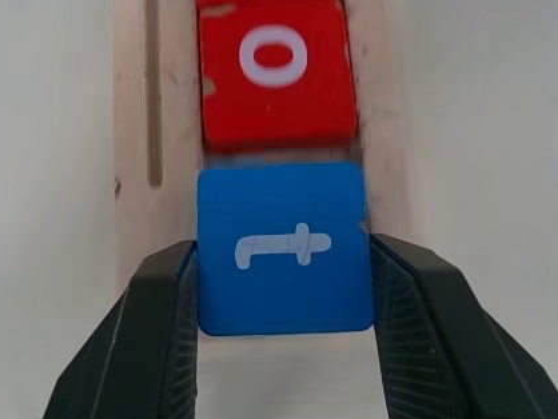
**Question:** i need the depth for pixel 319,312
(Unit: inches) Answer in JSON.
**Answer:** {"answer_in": 3.6}

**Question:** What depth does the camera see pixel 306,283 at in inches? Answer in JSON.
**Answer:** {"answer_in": 3.6}

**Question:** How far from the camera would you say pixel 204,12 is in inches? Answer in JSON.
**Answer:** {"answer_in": 4.3}

